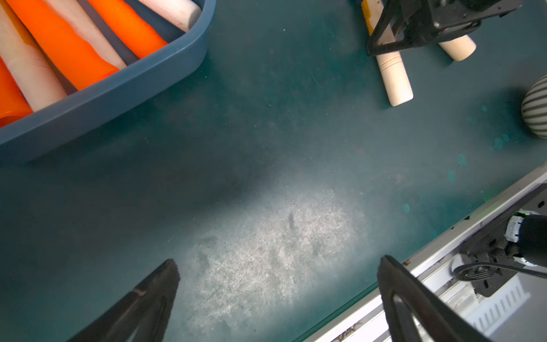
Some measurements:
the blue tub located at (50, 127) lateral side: left
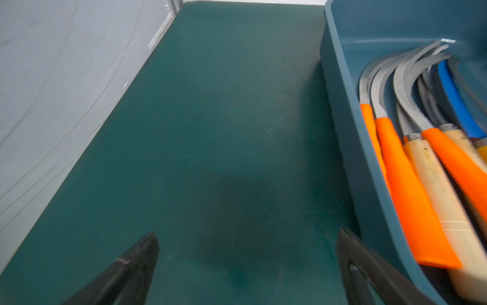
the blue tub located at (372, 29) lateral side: right
